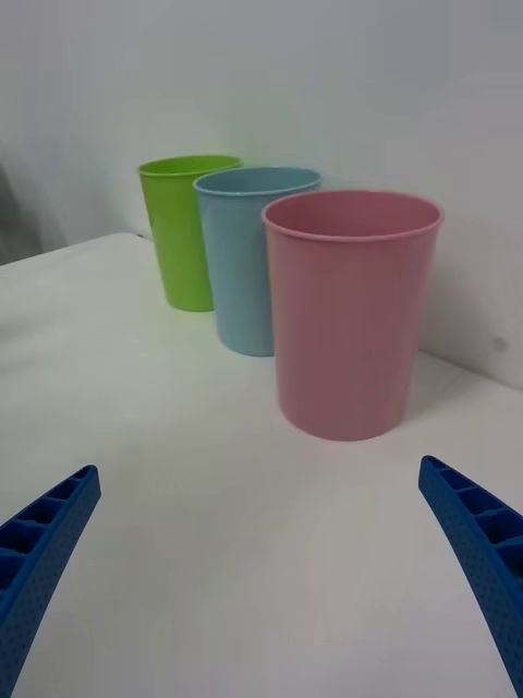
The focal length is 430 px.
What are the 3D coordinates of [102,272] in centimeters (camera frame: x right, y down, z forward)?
(-32.7, -17.0, 90.7)

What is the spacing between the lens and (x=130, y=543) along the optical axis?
0.367 meters

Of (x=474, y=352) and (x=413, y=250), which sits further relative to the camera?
(x=474, y=352)

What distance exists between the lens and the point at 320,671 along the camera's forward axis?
0.281 m

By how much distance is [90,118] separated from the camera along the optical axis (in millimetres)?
1005

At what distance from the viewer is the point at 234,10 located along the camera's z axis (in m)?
0.586

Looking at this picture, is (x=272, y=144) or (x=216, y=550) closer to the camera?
(x=216, y=550)

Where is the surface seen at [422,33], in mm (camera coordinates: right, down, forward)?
(169, -327, 433)

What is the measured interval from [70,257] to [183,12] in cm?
55.7

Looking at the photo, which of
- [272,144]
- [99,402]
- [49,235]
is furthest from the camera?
[49,235]

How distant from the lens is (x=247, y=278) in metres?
0.534

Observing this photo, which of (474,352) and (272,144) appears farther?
(272,144)

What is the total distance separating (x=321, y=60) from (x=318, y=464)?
48.3 centimetres

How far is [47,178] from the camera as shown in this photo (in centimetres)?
137.2

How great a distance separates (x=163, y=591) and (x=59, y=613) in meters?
0.079

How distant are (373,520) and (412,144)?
41.0 cm

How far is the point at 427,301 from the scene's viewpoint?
1.827 feet

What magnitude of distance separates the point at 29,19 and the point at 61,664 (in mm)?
1320

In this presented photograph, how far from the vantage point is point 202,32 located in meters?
0.646

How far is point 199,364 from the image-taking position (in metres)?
0.592

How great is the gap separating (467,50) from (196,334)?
47.2 cm

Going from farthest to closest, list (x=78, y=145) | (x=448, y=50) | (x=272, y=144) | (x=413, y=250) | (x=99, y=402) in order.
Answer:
1. (x=78, y=145)
2. (x=272, y=144)
3. (x=99, y=402)
4. (x=448, y=50)
5. (x=413, y=250)

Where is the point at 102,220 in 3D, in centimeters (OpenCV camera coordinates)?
(-43.2, -36.9, 119.7)
